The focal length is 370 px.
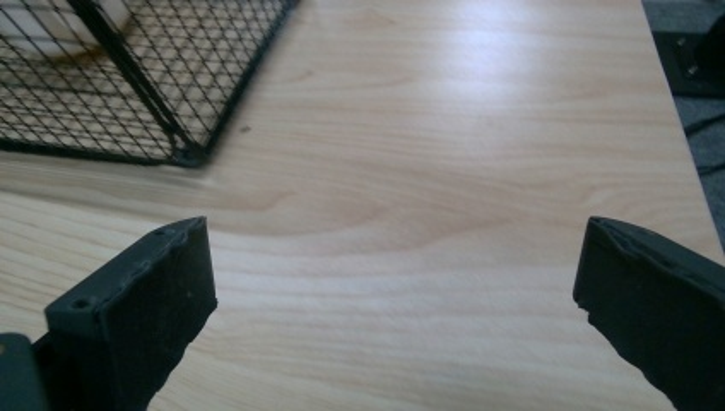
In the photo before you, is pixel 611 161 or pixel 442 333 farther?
pixel 611 161

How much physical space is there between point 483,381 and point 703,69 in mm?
1526

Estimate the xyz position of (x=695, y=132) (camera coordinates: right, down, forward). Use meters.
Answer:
(0.957, -0.208, 1.060)

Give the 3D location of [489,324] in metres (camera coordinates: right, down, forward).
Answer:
(0.052, 0.049, 0.151)

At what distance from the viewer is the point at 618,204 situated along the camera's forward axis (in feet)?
0.575

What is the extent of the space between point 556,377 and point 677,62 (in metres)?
1.501

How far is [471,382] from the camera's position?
14.1 centimetres

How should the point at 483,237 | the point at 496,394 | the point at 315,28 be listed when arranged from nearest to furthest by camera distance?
the point at 496,394 → the point at 483,237 → the point at 315,28

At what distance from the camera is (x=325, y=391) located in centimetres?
14.4

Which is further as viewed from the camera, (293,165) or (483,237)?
(293,165)

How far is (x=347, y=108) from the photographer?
0.227m

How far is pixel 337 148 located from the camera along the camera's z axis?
21.1 cm

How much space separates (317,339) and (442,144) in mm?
120

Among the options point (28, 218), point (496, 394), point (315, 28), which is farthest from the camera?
point (315, 28)

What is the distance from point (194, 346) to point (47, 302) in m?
0.082

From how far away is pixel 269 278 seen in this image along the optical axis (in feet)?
0.562

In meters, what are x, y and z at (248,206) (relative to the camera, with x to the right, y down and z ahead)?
(-0.059, 0.001, 0.195)

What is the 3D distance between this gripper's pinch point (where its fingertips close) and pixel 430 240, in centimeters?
6.7

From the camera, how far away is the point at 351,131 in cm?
21.7

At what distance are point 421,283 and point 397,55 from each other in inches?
6.32

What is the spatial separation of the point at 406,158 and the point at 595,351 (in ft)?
0.397

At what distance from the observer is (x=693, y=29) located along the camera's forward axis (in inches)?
49.18

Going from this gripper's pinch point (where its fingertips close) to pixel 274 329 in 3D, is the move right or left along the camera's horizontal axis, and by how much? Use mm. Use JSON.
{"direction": "left", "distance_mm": 46}

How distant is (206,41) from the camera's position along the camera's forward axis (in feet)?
0.914

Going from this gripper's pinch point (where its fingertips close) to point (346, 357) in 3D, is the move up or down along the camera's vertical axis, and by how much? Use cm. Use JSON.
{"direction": "down", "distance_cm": 5.5}

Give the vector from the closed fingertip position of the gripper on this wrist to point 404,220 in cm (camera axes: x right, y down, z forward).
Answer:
(1.2, 0.1, 6.9)

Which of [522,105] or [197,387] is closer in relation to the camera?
[197,387]
